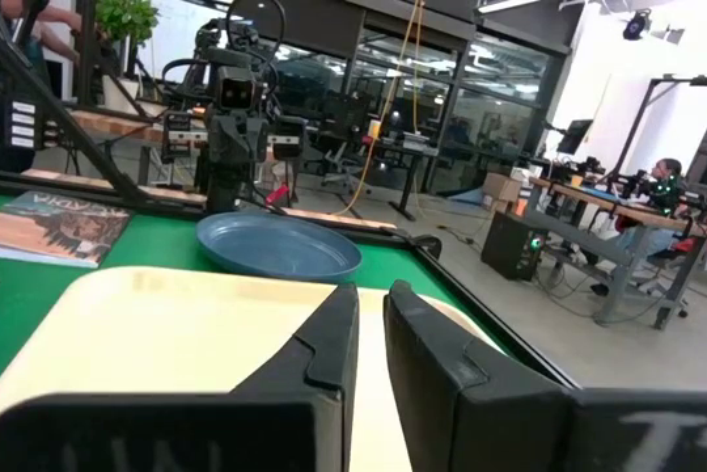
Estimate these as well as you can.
To get my fingers lined up with the tray at (x=151, y=329), which way and how far do I move sideways? Give it in centimeters. A rough figure will do. Answer in JSON. Positive means right.

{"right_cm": -19}

With 10 cm more along my pointing direction, would I still be short of the tray at (x=151, y=329)? Answer in JSON.

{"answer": true}

The tray at (x=151, y=329): how far above or below the gripper axis, as the wrist camera sees it? Give it in centimeters. A rough figure will do. Answer in JSON. Positive means up.

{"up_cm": -17}

